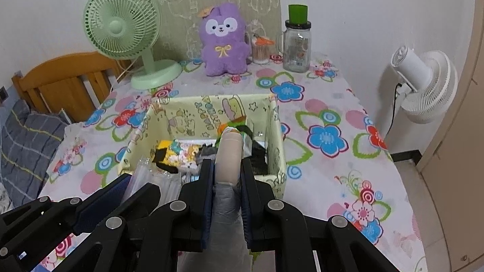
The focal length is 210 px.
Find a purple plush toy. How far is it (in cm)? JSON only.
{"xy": [225, 50], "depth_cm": 54.4}
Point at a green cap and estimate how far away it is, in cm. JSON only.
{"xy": [296, 11], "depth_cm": 45.7}
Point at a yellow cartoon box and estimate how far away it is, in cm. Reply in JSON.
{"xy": [177, 117], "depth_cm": 34.4}
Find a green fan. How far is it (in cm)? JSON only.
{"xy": [121, 15], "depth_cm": 40.3}
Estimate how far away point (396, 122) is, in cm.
80.8
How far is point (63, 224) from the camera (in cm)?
7.8
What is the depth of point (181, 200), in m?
0.09
